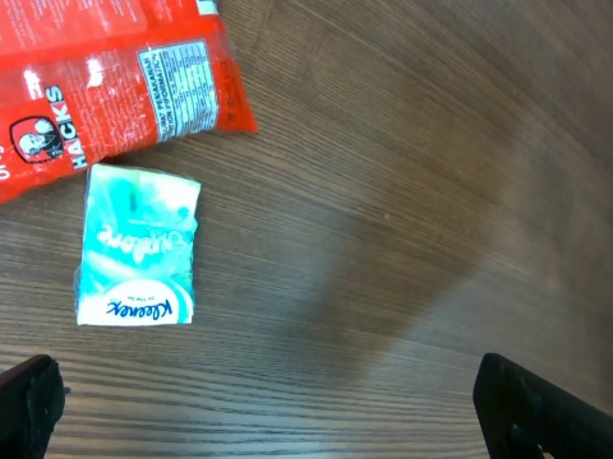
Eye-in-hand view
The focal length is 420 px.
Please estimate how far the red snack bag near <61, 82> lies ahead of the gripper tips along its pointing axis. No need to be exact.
Approximately 10 centimeters.
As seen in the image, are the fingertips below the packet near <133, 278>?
Yes.
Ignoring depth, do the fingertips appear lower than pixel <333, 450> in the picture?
No.
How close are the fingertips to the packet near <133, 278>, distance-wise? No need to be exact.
Approximately 11 centimeters.
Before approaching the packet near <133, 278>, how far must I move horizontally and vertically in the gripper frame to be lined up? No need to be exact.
Left 6 centimeters, down 3 centimeters.
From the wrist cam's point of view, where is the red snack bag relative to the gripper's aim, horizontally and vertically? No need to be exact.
Left 8 centimeters, up 5 centimeters.
